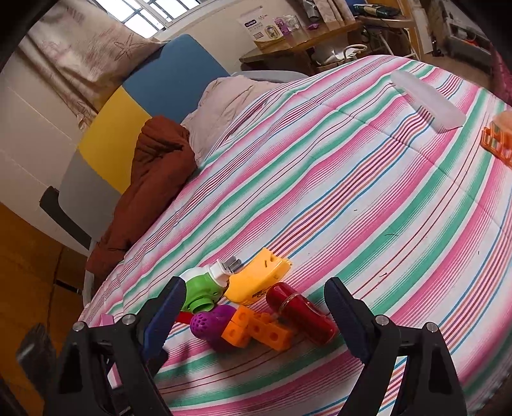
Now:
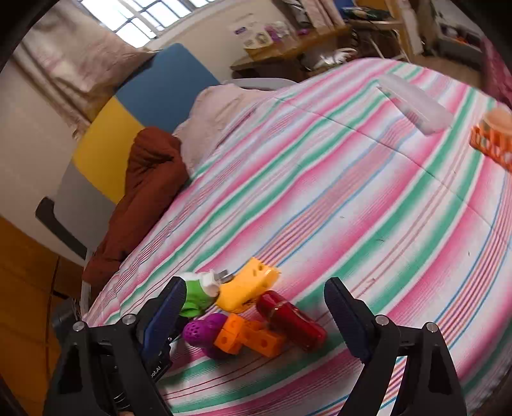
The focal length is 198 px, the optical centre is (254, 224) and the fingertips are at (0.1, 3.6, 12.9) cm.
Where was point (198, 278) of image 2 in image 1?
[205, 272]
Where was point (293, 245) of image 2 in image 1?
[306, 236]
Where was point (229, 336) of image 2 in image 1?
[238, 329]
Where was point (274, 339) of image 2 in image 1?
[285, 332]
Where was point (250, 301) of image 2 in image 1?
[260, 293]
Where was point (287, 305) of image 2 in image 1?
[298, 298]
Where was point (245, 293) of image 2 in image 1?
[255, 284]
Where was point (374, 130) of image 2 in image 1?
[386, 125]
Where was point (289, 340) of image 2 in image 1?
[300, 333]
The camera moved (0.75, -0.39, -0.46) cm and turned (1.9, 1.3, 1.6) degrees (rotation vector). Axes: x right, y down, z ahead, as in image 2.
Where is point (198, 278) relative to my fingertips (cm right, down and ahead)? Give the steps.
Match in image 1: (205, 272)
Lens distortion: small
Corrected for the turn = (205, 272) rotated by (-1.9, -1.3, -1.6) degrees = (201, 281)
Parallax in x = 201 - 198 = 3 px, too small to triangulate
Depth by eye ≈ 19.9 cm
Right of the camera ≈ -6.0 cm
Down from the camera ≈ 5.8 cm
Offset = (right, down, depth) - fingertips = (-6.0, 5.8, 19.9) - (0.1, 3.6, 12.9) = (-6.1, 2.2, 7.0) cm
Would the fingertips close on that exact spot? no
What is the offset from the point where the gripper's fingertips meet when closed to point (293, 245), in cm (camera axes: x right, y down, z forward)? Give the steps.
Match in image 1: (306, 236)
Lens distortion: small
Corrected for the turn = (306, 236) rotated by (-1.9, -1.3, -1.6) degrees = (302, 241)
Parallax in x = 302 - 293 = 9 px, too small to triangulate
Depth by eye ≈ 20.1 cm
Right of the camera = (x - centre x) * depth / focal length = (293 - 254) * 20.1 / 198 = 4.0 cm
Down from the camera = (y - centre y) * depth / focal length = (245 - 224) * 20.1 / 198 = 2.1 cm
Offset = (right, down, depth) - fingertips = (4.0, 2.1, 20.1) - (0.1, 3.6, 12.9) = (3.9, -1.5, 7.2) cm
Would the fingertips close on that exact spot? no
